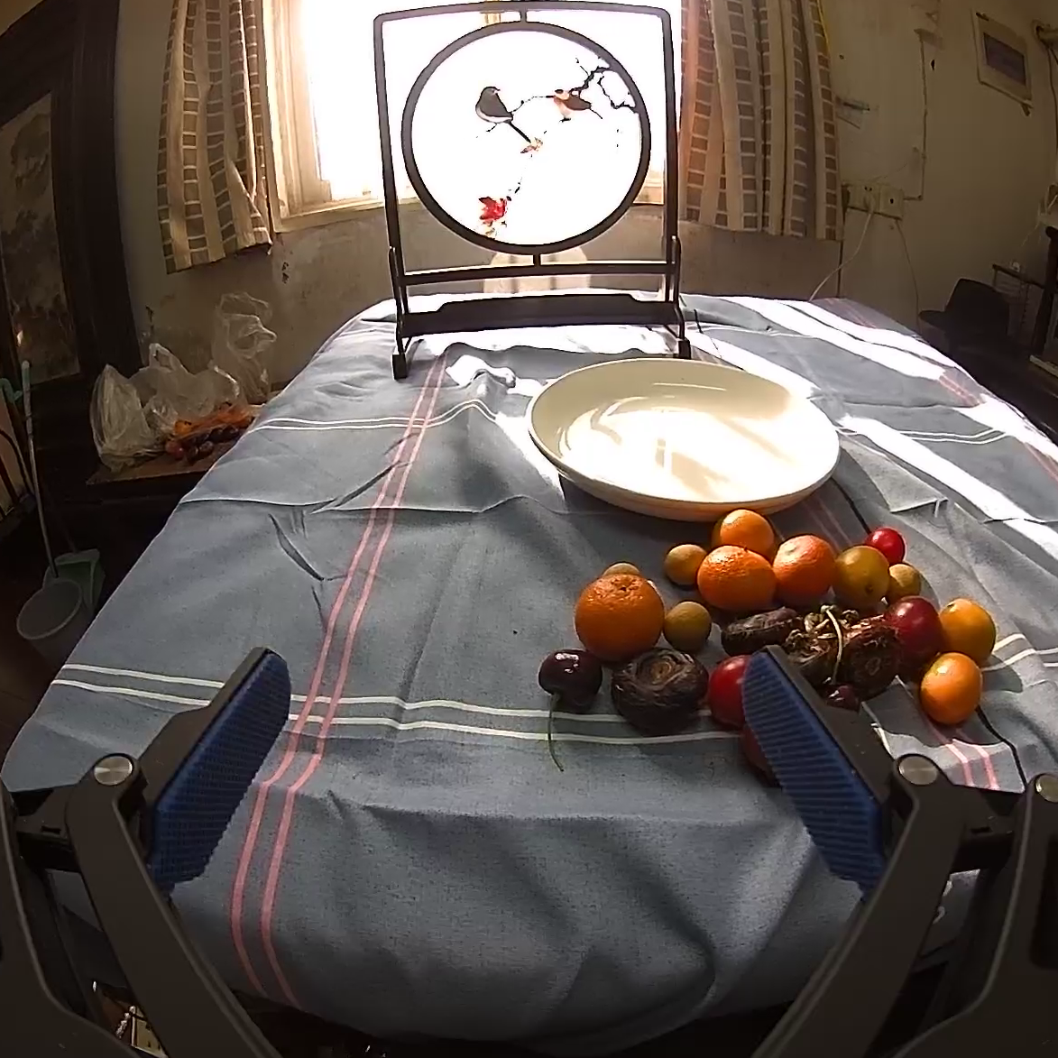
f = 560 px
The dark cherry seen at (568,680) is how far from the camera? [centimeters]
24.6 cm
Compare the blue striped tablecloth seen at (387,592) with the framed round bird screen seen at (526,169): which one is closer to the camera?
the blue striped tablecloth
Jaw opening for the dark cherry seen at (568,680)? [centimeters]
3.0 cm
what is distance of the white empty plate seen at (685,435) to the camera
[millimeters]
460 mm
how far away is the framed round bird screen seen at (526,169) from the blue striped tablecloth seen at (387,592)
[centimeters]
52.0 cm
